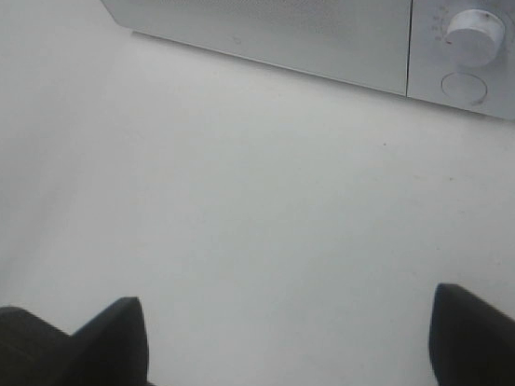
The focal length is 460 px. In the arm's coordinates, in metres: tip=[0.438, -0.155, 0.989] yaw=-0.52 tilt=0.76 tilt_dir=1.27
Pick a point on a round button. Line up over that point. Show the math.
Round button: pixel (466, 89)
Going straight down, the gripper lands at: (335, 364)
Offset right in the picture ≈ 0.112 m
Offset up in the picture ≈ 0.201 m
Picture right, in the arm's axes = (cos(yaw), sin(yaw)) = (cos(-0.52), sin(-0.52)) = (0.868, -0.497)
Picture up, in the arm's axes = (-sin(yaw), cos(yaw)) = (0.497, 0.868)
Move = offset right * picture right + offset up * picture up = 0.112 * (0.868, -0.497) + 0.201 * (0.497, 0.868) = (0.197, 0.119) m
New position = tip + move = (0.438, -0.155) + (0.197, 0.119) = (0.635, -0.036) m
Distance to move = sqrt(0.197^2 + 0.119^2) = 0.230 m
Lined up before the move (within 0.02 m)? 0.230 >= 0.02, so no
